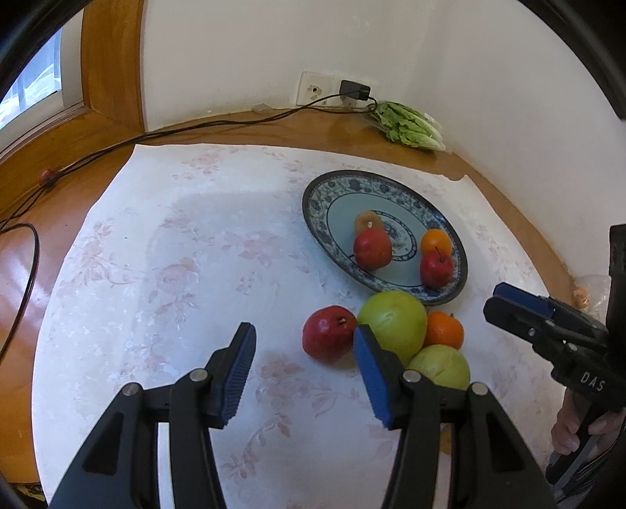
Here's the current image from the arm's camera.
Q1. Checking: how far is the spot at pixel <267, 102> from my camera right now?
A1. About 16.4 in

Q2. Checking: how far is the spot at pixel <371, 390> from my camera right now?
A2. About 3.4 in

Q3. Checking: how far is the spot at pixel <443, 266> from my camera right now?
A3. About 6.8 in

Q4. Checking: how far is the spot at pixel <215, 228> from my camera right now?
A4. About 7.5 in

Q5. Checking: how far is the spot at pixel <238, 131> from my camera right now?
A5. About 13.2 in

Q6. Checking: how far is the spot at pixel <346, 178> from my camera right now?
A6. About 10.0 in

